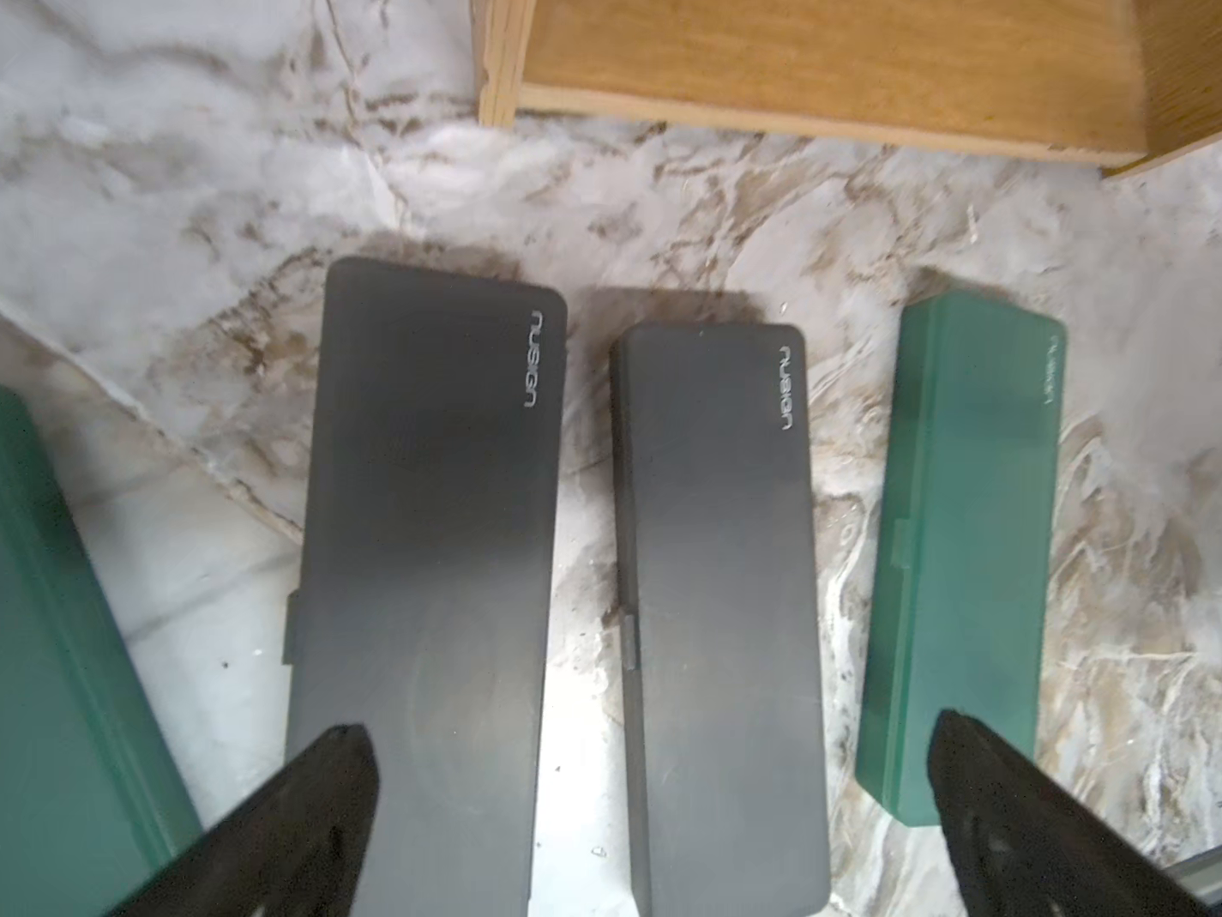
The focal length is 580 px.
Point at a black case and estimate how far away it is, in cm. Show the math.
Position in the image: (717, 568)
Endpoints: (622, 625), (816, 616)
Size in pixels = √((816 − 622)² + (625 − 616)²) = 194 px
Physical size ≈ 7.0 cm
Depth = focal length × physical size / size in pixels = 580 × 7.0 / 194 = 20.9 cm
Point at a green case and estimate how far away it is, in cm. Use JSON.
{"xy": [957, 618], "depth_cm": 22.7}
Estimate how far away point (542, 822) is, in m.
0.199
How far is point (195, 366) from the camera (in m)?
0.170
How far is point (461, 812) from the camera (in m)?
0.166
